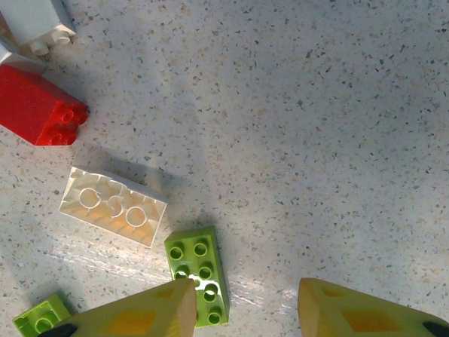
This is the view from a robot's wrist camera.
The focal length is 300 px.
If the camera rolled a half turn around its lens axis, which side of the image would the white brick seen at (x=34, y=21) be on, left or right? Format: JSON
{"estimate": "right"}
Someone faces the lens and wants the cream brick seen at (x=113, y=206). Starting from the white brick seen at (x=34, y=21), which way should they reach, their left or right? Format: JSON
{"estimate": "left"}
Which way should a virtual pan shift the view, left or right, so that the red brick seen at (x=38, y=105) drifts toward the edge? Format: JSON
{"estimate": "right"}
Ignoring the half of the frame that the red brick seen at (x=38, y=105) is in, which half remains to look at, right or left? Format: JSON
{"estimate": "right"}
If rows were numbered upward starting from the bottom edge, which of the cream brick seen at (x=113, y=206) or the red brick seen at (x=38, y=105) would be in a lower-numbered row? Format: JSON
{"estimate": "the cream brick"}
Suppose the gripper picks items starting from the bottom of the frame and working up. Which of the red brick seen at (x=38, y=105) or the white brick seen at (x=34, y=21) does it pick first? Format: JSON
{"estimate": "the red brick"}
